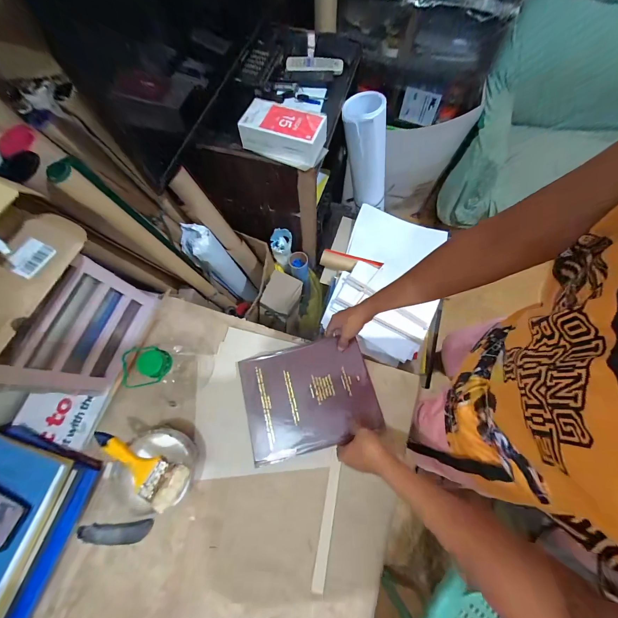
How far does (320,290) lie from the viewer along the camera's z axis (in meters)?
1.064

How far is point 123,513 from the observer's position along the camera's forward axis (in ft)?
1.696

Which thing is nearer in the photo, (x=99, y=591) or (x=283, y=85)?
(x=99, y=591)

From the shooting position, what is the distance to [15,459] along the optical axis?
0.550m

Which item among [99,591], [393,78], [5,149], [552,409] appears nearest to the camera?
[552,409]

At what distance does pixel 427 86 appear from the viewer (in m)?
1.137

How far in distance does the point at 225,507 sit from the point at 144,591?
0.187m

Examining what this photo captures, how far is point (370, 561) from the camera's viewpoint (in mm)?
526

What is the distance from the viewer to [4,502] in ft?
1.694

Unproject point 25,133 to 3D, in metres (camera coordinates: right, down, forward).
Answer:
(-0.450, -0.278, 0.428)

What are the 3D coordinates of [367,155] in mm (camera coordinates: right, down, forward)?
(196, -513, 899)

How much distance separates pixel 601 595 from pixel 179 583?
636 mm

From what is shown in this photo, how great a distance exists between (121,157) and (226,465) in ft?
2.265

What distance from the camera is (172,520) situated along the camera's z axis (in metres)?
0.551

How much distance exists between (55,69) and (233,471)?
0.807m

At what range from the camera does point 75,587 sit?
1.692 ft

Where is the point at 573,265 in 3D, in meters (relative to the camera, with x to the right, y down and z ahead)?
(0.290, -0.047, 0.294)

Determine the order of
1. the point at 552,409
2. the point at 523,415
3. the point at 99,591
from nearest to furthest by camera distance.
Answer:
the point at 552,409 → the point at 523,415 → the point at 99,591

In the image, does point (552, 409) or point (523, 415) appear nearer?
point (552, 409)

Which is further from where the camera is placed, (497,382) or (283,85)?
(283,85)

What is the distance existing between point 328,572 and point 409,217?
161.4 cm

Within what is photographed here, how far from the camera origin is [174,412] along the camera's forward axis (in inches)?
24.21

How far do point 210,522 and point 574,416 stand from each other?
0.640m
